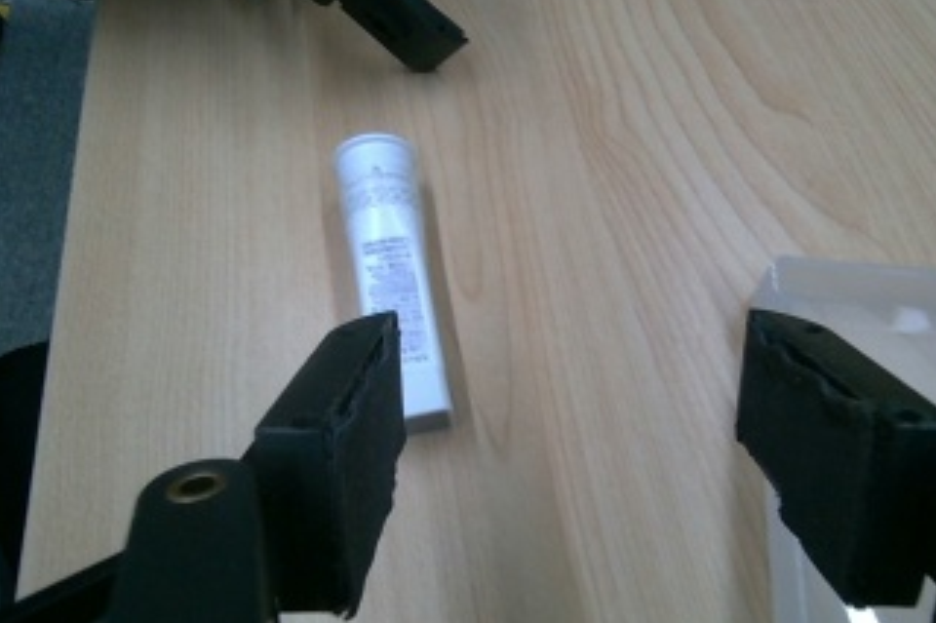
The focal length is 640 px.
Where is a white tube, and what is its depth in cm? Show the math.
Pixel: (378, 171)
Endpoints: (357, 287), (429, 277)
Apparent size = sqrt((429 - 357)^2 + (287 - 277)^2) = 73 px
True size ≈ 2.0 cm
Distance from the camera = focal length * true size / apparent size = 640 * 2.0 / 73 = 17.5 cm
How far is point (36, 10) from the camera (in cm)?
116.6
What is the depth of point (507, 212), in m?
0.209
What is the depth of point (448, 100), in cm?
23.1
